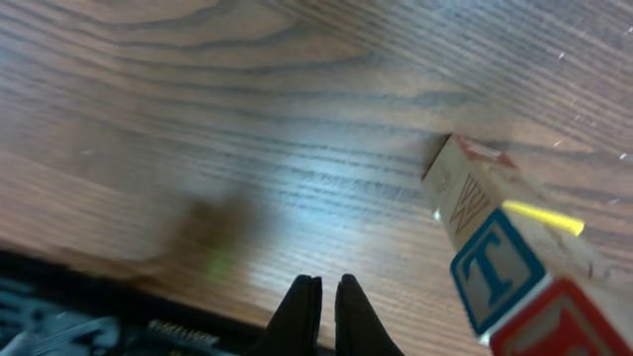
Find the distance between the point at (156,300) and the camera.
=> I'd say 8.4 inches.
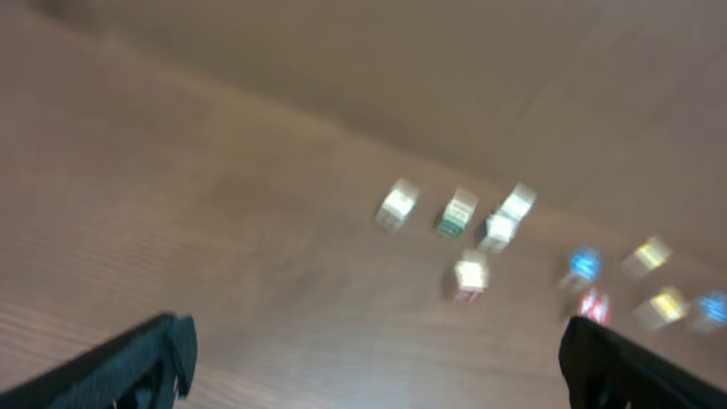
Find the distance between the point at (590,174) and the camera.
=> I'd say 21.4 inches.
